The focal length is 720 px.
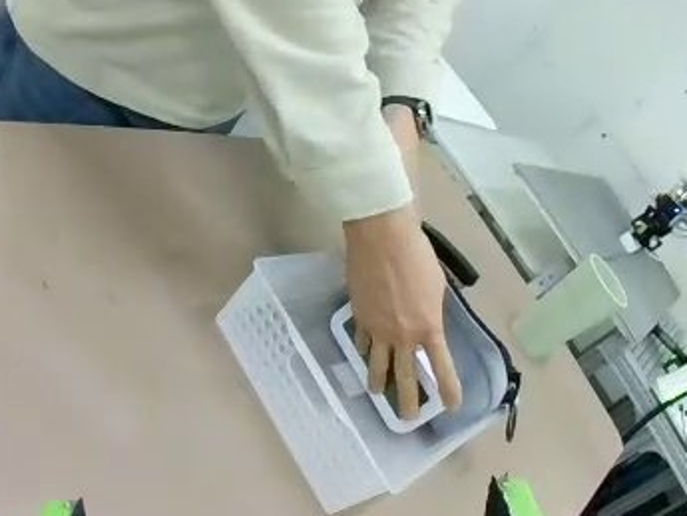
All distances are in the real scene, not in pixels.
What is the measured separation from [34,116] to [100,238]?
215mm

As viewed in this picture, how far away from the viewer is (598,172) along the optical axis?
3.196 meters

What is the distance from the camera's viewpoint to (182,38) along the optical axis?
684mm

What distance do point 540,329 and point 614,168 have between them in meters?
2.392

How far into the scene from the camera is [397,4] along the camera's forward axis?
0.760m

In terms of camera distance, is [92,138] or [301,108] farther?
[92,138]

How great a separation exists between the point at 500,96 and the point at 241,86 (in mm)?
2771

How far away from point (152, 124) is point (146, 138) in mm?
79

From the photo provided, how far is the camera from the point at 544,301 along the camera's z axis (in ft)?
3.340

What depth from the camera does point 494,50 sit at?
3259mm

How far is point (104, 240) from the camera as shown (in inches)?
22.53

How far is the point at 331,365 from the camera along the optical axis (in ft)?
2.236

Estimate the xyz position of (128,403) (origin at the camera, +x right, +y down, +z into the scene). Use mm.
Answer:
(-152, 104, 490)

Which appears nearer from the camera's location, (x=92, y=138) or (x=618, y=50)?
(x=92, y=138)

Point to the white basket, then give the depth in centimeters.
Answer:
[291,377], 56.4 centimeters

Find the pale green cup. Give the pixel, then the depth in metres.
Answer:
(574, 303), 0.981 metres

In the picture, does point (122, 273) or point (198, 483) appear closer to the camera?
point (198, 483)

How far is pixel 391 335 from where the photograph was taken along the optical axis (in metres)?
0.574

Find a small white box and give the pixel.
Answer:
[389,389]

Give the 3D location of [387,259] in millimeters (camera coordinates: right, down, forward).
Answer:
(34, 1, 560)
